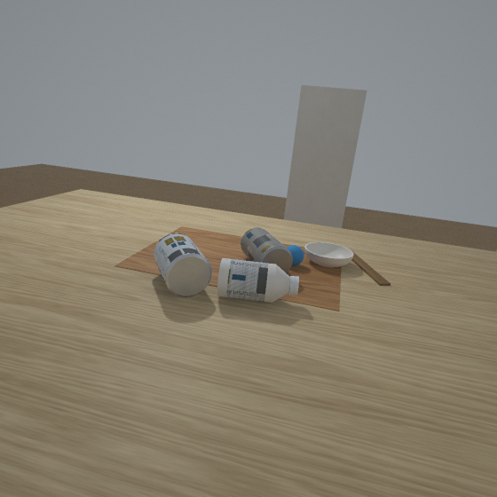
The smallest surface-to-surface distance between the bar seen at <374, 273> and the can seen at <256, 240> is 17.4cm.
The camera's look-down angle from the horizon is 19 deg.
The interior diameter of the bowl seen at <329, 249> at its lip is 9.7cm.
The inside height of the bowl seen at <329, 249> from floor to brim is 2.5cm.
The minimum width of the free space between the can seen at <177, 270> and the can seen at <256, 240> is 10.1cm.
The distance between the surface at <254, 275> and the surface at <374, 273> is 30.8cm.
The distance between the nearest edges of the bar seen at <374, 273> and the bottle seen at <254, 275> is 19.9cm.
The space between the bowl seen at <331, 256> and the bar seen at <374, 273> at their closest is 2.5cm.
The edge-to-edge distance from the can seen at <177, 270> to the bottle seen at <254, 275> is 1.3cm.
